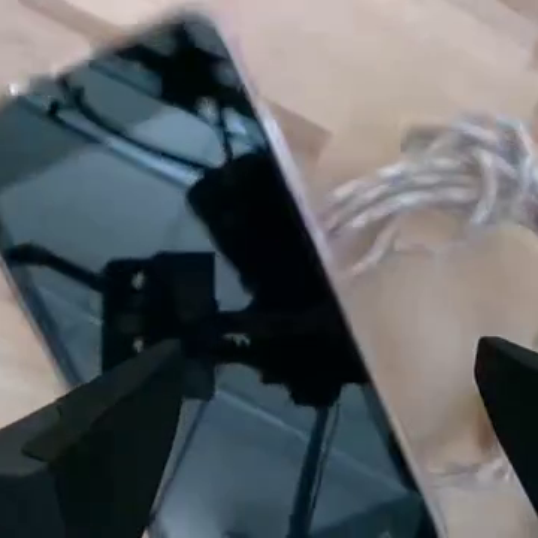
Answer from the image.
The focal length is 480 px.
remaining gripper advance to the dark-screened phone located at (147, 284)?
0.7 cm
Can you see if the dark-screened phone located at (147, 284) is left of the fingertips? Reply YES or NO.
YES
